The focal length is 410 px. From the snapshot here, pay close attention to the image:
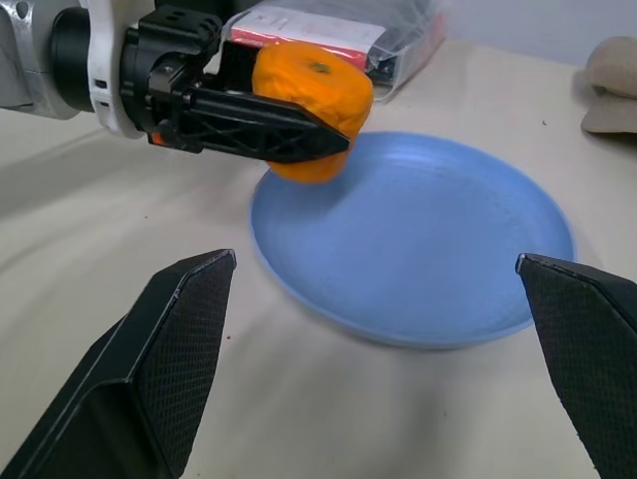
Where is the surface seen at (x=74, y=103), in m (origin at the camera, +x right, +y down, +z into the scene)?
(-0.119, -0.066, 0.196)

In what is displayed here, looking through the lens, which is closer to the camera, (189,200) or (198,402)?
(198,402)

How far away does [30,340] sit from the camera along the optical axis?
202mm

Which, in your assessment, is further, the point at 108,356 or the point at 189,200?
the point at 189,200

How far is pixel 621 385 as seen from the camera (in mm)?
67

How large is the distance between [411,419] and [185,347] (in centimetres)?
13.6

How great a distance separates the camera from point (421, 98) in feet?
1.517

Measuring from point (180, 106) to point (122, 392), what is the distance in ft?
0.498

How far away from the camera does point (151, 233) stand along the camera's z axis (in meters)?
0.263

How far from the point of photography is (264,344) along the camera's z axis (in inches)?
7.91

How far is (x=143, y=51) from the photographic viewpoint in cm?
17.9

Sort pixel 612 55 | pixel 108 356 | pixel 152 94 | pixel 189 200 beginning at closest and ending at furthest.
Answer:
pixel 108 356
pixel 152 94
pixel 189 200
pixel 612 55

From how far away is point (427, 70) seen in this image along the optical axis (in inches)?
20.38

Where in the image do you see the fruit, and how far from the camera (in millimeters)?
[311,98], 194 millimeters

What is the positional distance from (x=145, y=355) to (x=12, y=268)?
0.236 meters

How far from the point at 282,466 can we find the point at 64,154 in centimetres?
31.1

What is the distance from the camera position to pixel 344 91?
20.1 cm

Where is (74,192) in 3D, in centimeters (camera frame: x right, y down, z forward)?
(-18.0, -3.5, 29.8)
